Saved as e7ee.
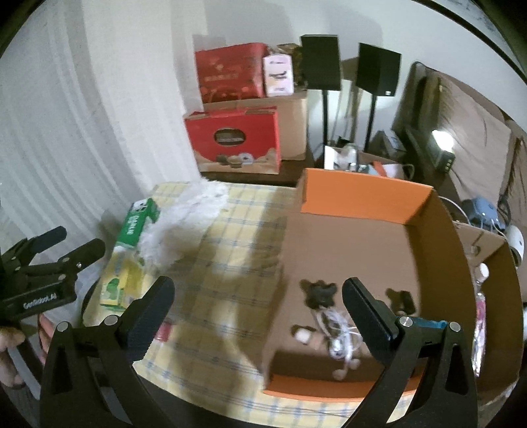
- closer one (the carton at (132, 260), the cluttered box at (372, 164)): The carton
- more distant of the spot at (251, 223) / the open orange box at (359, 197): The spot at (251, 223)
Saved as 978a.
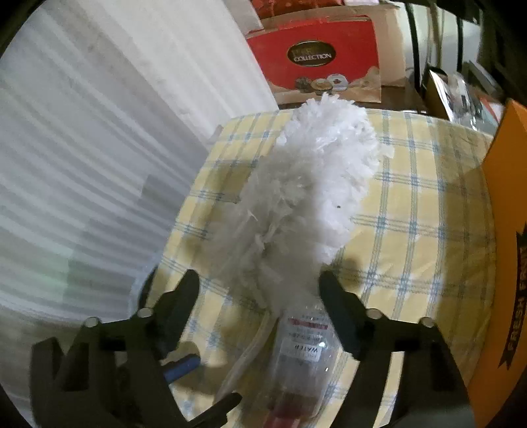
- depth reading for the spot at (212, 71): 0.267 m
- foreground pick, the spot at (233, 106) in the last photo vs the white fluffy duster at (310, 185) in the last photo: The white fluffy duster at (310, 185) in the last photo
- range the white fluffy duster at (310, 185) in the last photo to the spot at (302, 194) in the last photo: 0.009 m
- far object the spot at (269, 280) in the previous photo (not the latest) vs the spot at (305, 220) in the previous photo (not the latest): The spot at (305, 220) in the previous photo (not the latest)
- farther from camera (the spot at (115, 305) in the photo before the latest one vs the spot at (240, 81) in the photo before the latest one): The spot at (240, 81) in the photo before the latest one
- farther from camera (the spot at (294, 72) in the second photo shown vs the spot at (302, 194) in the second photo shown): The spot at (294, 72) in the second photo shown
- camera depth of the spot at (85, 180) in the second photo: 0.254 m
